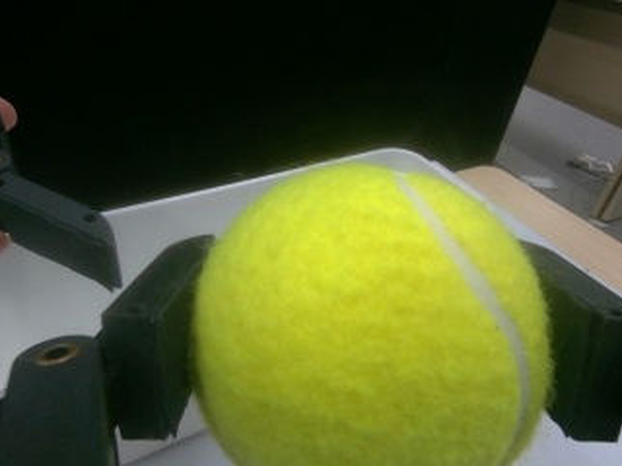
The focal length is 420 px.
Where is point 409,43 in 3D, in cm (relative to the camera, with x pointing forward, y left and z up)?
(116.2, -27.2, 52.5)

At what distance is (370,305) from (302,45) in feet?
3.629

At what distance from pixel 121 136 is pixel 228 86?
27.9 centimetres

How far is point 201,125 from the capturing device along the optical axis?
1065 mm

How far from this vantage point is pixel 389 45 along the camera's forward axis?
1142 mm

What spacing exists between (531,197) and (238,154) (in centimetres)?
84.6

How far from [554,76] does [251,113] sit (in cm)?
121.7

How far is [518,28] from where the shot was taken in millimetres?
1116

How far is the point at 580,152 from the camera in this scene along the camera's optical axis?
2020 mm

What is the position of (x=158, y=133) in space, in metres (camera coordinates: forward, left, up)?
(1.028, 0.370, 0.243)

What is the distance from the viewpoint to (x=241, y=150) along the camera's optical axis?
1.172 meters

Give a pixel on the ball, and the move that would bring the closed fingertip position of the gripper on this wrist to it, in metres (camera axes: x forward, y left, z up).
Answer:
(362, 311), offset (-0.065, 0.004, -0.002)

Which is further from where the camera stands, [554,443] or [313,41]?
[313,41]

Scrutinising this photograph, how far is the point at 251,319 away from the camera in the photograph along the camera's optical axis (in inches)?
2.00

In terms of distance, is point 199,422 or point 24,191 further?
point 199,422

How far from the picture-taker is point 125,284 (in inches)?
9.67

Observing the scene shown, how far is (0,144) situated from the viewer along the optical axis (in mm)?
130

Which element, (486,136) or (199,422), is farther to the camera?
(486,136)
